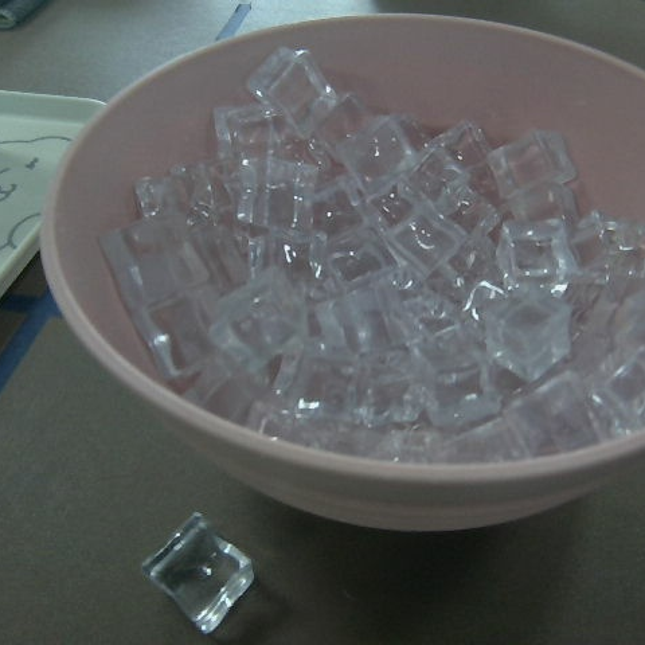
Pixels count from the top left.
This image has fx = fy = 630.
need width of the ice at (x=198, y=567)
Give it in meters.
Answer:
Approx. 0.029m.
